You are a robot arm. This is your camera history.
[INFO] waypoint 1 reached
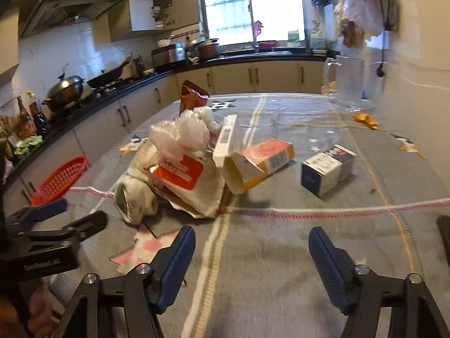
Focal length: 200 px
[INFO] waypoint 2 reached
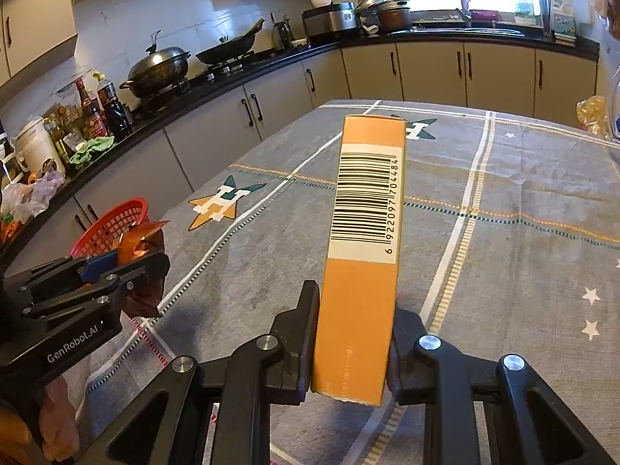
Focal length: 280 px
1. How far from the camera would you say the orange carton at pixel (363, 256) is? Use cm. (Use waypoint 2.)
8.8
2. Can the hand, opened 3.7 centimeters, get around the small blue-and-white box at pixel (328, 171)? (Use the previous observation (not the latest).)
No.
